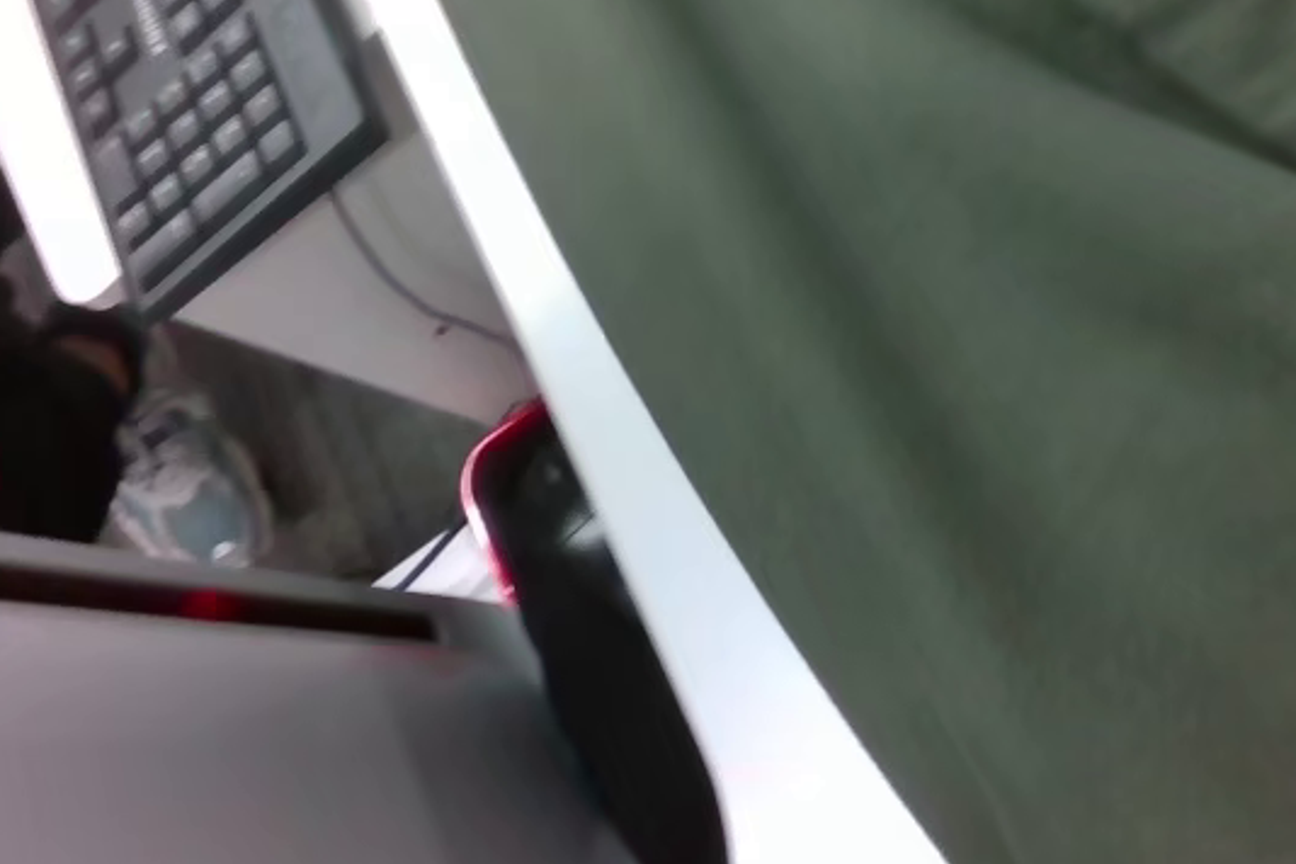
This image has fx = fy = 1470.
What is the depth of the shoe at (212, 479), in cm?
108.1
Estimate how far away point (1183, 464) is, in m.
0.22
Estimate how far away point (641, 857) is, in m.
0.66
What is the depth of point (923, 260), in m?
0.24
